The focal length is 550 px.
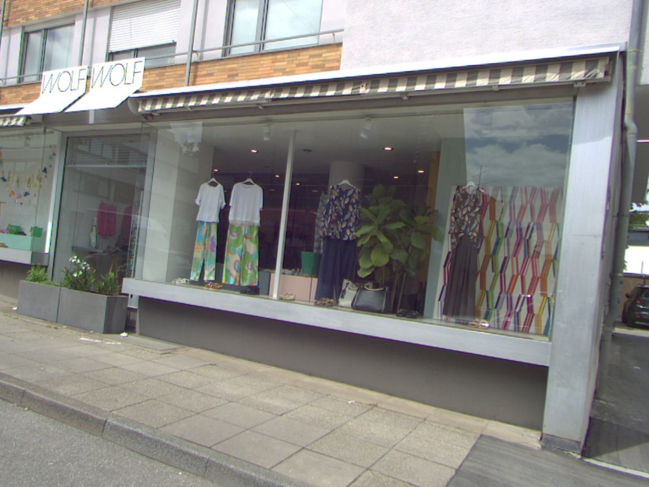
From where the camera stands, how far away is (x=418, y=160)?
8270 mm

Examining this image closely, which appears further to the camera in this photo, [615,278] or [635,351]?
[635,351]

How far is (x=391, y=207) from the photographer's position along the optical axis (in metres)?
6.74

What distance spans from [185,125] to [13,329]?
138 inches

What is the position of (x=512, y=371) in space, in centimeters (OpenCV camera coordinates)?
(180, 119, 547)

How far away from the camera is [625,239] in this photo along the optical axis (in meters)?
7.05

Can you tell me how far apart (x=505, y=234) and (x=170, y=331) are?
4.47 meters

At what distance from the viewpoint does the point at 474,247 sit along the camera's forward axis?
6.09 meters

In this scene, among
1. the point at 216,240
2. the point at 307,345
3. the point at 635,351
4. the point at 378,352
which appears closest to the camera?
the point at 378,352

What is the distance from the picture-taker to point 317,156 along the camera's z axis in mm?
8647

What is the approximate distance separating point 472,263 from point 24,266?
7.36m

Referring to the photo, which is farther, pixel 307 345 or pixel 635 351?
pixel 635 351

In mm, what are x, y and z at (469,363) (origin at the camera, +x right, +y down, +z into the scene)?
(1443, 1166, 5667)

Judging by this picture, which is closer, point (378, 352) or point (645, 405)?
point (378, 352)

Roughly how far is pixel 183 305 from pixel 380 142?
337 centimetres

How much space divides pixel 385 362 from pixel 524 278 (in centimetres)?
180

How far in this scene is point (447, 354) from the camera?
18.9 feet

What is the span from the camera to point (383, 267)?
6.70m

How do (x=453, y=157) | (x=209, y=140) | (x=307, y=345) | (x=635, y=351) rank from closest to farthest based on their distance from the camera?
(x=307, y=345)
(x=453, y=157)
(x=209, y=140)
(x=635, y=351)

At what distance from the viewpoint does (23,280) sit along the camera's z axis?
910 cm

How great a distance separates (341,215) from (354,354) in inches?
65.9

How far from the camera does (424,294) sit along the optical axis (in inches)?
328

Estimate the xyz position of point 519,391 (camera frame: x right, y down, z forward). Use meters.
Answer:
(1.85, 1.36, 5.44)
